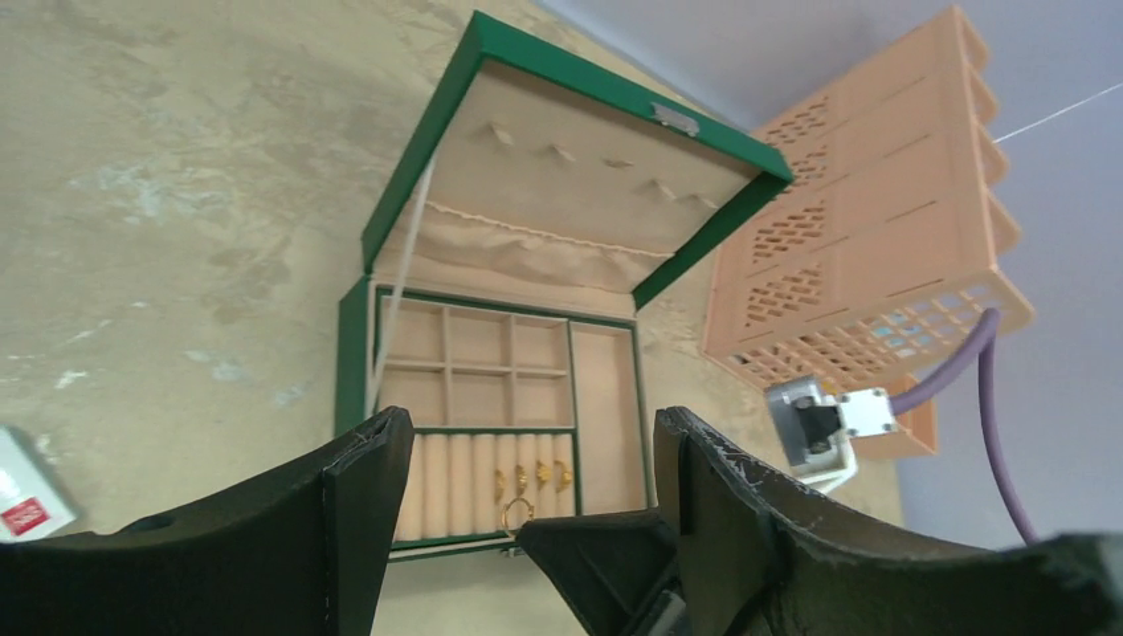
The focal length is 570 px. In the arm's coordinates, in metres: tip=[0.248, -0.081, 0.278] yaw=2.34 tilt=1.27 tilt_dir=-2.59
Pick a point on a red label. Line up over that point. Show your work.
Red label: pixel (33, 516)
Going straight down, the gripper lands at: (313, 492)
Offset right in the image ≈ -0.124 m
Offset up in the image ≈ -0.019 m
Image right, in the arm's axes = (cos(yaw), sin(yaw)) = (cos(2.34), sin(2.34)) = (-0.696, 0.718)
Image up, in the arm's axes = (-sin(yaw), cos(yaw)) = (-0.718, -0.696)
Move = offset right · image right + offset up · image up = -0.124 · (-0.696, 0.718) + (-0.019) · (-0.718, -0.696) = (0.100, -0.076) m
Goal = tip + move = (0.248, -0.081) + (0.100, -0.076) = (0.348, -0.157) m
Length of the move = √(0.100² + (-0.076)²) = 0.126 m
Already lined up (within 0.02 m)? 0.126 ≥ 0.02, so no
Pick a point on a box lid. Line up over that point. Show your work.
Box lid: pixel (597, 184)
Going straight down, the gripper lands at: (313, 492)
Offset right in the image ≈ 0.107 m
Offset up in the image ≈ 0.180 m
Image right, in the arm's axes = (cos(yaw), sin(yaw)) = (cos(2.34), sin(2.34)) = (-0.696, 0.718)
Image up, in the arm's axes = (-sin(yaw), cos(yaw)) = (-0.718, -0.696)
Move = offset right · image right + offset up · image up = 0.107 · (-0.696, 0.718) + 0.180 · (-0.718, -0.696) = (-0.204, -0.048) m
Goal = tip + move = (0.248, -0.081) + (-0.204, -0.048) = (0.044, -0.129) m
Length of the move = √((-0.204)² + (-0.048)²) = 0.210 m
Already lined up (within 0.02 m)? 0.210 ≥ 0.02, so no
